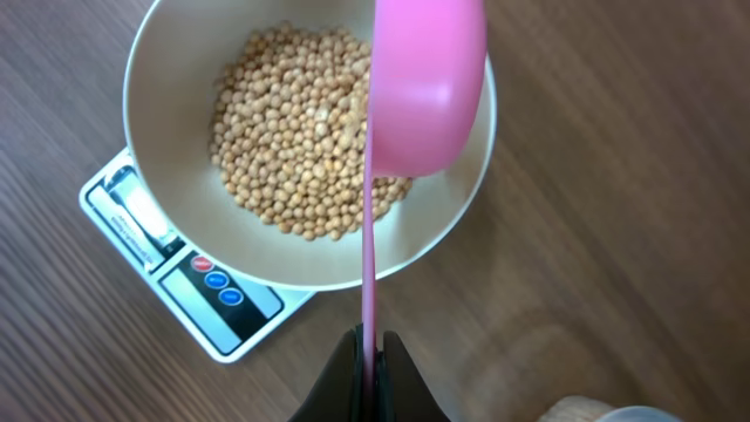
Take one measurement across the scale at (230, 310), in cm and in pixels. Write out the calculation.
Physical span ≈ 15.3 cm
Edges: (111, 159), (270, 332)
Span in the image = √((270 − 111)² + (332 − 159)²) = 235 px
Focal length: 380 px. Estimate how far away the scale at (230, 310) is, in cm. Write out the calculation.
Depth = focal length × physical span / span in the image = 380 × 15.3 / 235 = 24.7 cm
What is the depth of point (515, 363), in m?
0.28
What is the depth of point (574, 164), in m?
0.29
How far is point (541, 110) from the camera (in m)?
0.29
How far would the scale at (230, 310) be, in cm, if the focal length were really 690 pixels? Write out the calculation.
Depth = focal length × physical span / span in the image = 690 × 15.3 / 235 = 44.9 cm
